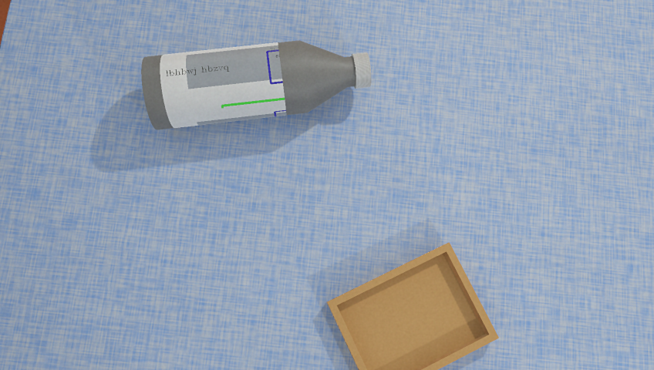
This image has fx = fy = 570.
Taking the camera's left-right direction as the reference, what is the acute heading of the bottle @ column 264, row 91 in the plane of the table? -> 8°.
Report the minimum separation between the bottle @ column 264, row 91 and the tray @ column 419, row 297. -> 15.0 cm.
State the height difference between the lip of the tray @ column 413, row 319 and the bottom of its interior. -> 1.1 cm.
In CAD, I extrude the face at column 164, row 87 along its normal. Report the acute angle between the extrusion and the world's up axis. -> 15°.
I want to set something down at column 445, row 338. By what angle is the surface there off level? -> 0°.
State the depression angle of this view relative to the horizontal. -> 78°.
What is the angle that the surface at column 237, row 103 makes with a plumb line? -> 37°.
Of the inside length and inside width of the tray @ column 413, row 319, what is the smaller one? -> 7.6 cm.
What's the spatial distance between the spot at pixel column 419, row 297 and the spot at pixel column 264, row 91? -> 21.7 cm.
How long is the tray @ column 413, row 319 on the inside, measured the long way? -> 10.3 cm.
